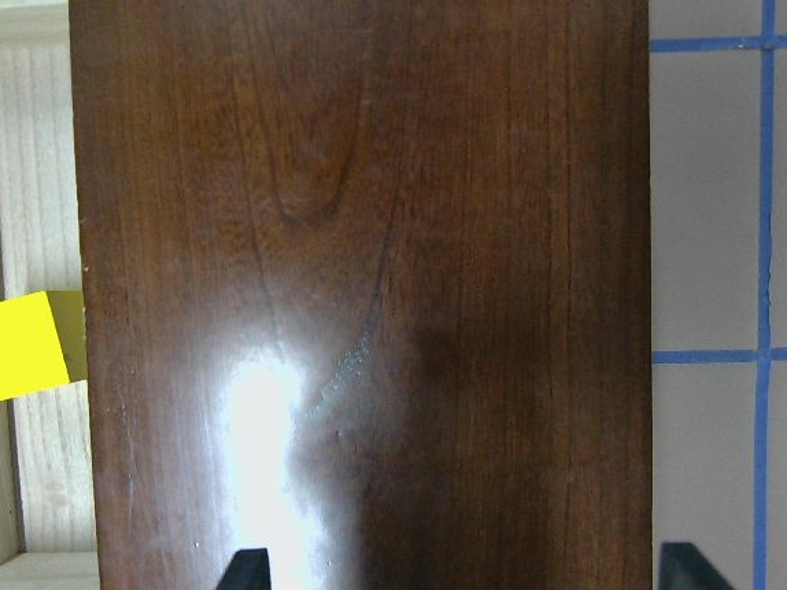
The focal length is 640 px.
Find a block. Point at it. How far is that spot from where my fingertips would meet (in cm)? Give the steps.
Where the fingertips would meet: at (460, 560), depth ≈ 16.0 cm
Block: at (25, 339), depth ≈ 33.2 cm
Forward = object depth - fingertip depth = 33.2 - 16.0 = 17.2 cm
Right of the fingertips ≈ -21.4 cm
Down from the fingertips ≈ -5.3 cm
Distance = sqrt(forward^2 + right^2 + down^2) = sqrt(17.2^2 + (-21.4)^2 + (-5.3)^2) = 28.0 cm
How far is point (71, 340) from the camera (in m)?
0.341
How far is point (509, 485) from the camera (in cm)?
29.3
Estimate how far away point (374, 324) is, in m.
0.290
